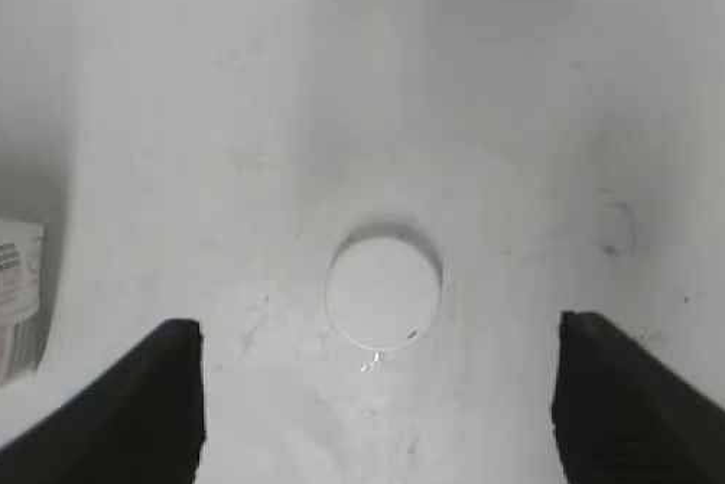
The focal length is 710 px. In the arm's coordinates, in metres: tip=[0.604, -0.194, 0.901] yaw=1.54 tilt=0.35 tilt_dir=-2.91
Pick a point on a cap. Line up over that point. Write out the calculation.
Cap: pixel (383, 294)
Going straight down, the gripper lands at: (406, 265)
Gap right in the picture ≈ -0.008 m
Gap up in the picture ≈ -0.010 m
Picture right, in the arm's axes = (cos(yaw), sin(yaw)) = (cos(1.54), sin(1.54)) = (0.031, 1.000)
Picture up, in the arm's axes = (-sin(yaw), cos(yaw)) = (-1.000, 0.031)
Move = gap right * picture right + gap up * picture up = -0.008 * (0.031, 1.000) + (-0.010) * (-1.000, 0.031) = (0.010, -0.008) m
Target = tip + move = (0.604, -0.194) + (0.010, -0.008) = (0.614, -0.202) m
Length of the move = sqrt(0.010^2 + (-0.008)^2) = 0.013 m
Lined up to begin with (within 0.02 m)? 0.013 < 0.02, so yes
